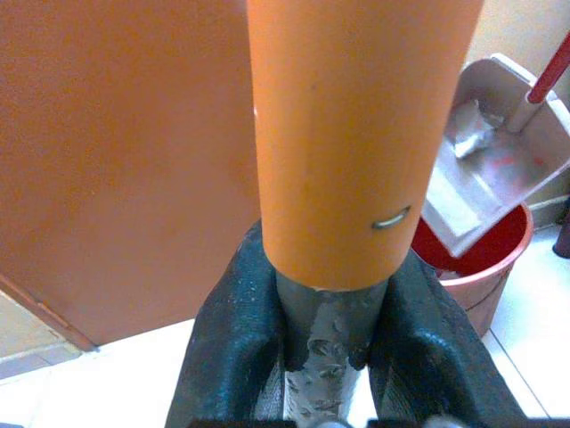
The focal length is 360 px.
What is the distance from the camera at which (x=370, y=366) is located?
0.078 metres

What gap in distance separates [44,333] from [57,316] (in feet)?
0.357

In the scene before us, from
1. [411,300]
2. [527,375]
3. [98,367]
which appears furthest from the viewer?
[98,367]

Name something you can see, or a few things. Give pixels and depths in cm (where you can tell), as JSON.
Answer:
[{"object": "orange broom handle", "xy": [346, 133], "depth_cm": 5.2}, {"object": "pan", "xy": [471, 133]}]

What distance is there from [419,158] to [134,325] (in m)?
1.028

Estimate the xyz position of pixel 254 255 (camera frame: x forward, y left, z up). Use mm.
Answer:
(71, 7, -8)

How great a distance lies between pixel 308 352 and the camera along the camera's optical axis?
7.1 centimetres

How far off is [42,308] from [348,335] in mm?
987

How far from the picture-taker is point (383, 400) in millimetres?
70

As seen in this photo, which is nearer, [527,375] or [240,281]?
[240,281]

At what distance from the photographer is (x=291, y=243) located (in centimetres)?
5.8

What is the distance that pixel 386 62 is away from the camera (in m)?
0.046

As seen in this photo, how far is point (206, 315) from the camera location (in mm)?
63

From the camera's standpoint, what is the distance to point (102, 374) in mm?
953

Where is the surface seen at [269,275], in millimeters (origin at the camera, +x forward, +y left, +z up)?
(68, 3, -12)

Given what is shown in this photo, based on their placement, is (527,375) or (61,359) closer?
(527,375)

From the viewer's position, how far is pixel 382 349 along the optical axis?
6.8 centimetres
